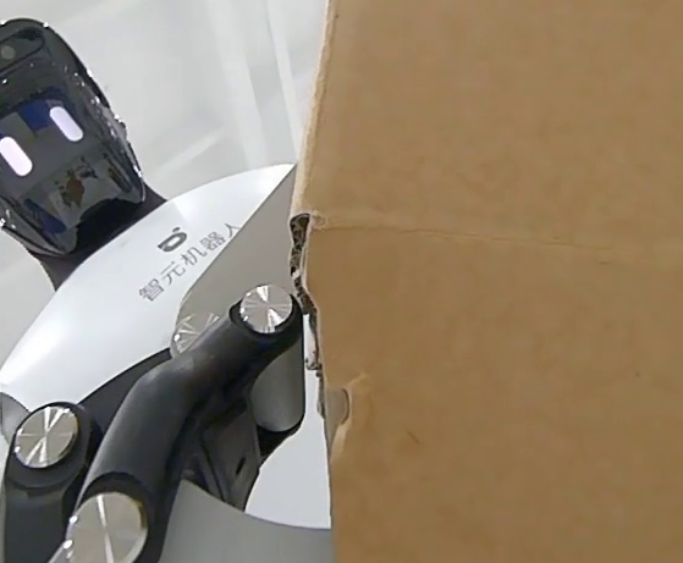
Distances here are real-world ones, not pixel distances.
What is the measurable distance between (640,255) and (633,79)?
0.023 m

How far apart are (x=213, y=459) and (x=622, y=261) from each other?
0.056 metres

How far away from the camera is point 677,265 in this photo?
2.46 inches

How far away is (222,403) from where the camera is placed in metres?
0.084

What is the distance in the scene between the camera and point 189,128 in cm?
362.1

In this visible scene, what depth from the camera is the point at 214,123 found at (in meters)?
3.607

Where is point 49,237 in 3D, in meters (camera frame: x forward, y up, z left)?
(0.532, 0.035, 0.264)

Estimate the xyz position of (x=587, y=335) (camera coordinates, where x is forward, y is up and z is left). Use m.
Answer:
(0.063, -0.006, -0.025)

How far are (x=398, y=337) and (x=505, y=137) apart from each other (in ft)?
0.083

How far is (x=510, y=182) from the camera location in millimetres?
64

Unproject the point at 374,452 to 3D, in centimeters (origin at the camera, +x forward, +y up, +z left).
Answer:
(6.4, -1.7, -0.3)

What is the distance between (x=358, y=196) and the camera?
6.3 cm

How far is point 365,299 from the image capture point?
0.063 meters

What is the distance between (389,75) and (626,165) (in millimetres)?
29

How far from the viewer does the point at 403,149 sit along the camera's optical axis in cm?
6.5

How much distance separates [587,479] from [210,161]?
12.866 feet

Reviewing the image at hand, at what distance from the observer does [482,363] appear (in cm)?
6.3

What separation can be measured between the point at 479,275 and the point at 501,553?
1.03 inches
